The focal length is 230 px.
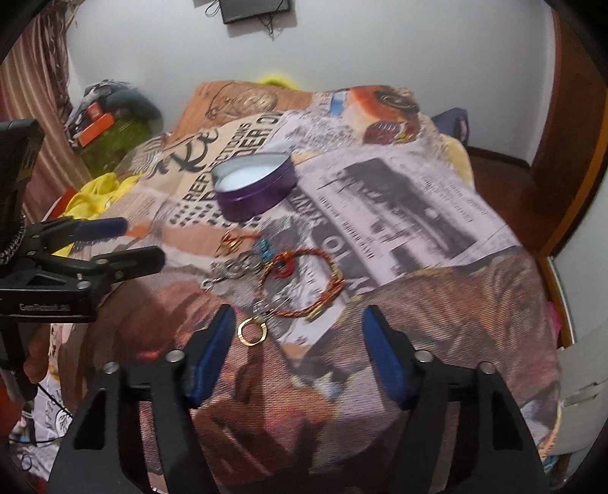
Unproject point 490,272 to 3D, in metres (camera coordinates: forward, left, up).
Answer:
(0.143, -0.159, -0.017)

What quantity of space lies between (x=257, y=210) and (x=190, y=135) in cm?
49.5

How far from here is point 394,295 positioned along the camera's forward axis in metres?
0.144

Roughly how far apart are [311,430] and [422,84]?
5.440 ft

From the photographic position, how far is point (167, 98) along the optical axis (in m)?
1.249

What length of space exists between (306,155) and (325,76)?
1.234 meters

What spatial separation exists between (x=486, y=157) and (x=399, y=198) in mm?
1897

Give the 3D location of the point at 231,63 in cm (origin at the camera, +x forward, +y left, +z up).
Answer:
(107.6, 40.3, 117.4)

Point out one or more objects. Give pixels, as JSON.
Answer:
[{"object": "gold ring", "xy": [251, 331]}, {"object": "red-and-gold bracelet", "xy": [304, 282]}]

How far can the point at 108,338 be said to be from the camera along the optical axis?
5.29 inches

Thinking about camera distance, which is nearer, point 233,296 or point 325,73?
point 233,296

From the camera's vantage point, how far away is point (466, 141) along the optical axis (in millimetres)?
1007

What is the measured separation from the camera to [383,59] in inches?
37.93

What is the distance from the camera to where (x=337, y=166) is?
277 mm

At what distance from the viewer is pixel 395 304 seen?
0.456ft

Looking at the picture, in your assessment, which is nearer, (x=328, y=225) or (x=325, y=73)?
(x=328, y=225)

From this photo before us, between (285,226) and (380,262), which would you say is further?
(285,226)

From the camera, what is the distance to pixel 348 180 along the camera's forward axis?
9.95 inches
